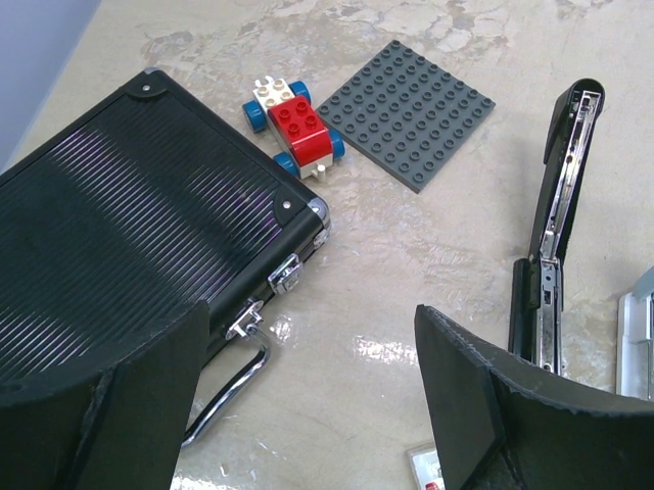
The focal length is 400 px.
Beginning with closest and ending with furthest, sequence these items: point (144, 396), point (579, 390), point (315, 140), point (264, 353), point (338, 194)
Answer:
point (579, 390) < point (144, 396) < point (264, 353) < point (315, 140) < point (338, 194)

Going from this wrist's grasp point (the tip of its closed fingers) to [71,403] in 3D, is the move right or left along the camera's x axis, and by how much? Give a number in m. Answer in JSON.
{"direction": "left", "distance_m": 0.037}

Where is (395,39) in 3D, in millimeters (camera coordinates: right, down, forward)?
(67, -226, 427)

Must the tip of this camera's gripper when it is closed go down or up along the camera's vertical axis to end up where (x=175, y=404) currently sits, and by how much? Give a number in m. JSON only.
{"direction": "down", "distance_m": 0.021}

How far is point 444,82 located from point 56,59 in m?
0.407

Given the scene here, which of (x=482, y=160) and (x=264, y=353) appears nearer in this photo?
(x=264, y=353)

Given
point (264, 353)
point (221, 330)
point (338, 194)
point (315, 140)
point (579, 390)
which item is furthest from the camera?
point (338, 194)

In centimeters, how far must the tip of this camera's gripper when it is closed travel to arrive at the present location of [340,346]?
17.3

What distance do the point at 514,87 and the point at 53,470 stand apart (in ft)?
1.511

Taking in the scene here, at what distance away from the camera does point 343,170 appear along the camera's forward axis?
14.51 inches

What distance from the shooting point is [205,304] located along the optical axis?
0.142 metres

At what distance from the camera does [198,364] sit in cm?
13.5

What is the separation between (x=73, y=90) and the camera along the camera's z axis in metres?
0.396

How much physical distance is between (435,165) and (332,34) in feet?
0.638

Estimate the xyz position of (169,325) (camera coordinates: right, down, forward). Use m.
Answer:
(-0.047, 0.022, 0.113)

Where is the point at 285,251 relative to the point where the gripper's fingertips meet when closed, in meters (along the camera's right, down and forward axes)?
(-0.025, -0.022, 0.129)

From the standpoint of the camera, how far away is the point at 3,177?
0.290 metres

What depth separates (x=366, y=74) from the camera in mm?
395

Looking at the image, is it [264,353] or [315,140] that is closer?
[264,353]

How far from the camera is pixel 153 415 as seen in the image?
100 millimetres

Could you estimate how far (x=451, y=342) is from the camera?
0.106m

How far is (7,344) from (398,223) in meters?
0.293

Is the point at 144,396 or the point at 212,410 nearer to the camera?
the point at 144,396

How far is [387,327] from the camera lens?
0.318 m

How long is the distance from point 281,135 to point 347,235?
10.3cm

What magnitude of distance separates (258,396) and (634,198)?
0.374 meters

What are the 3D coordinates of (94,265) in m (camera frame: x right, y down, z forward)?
(-0.162, 0.012, 0.267)
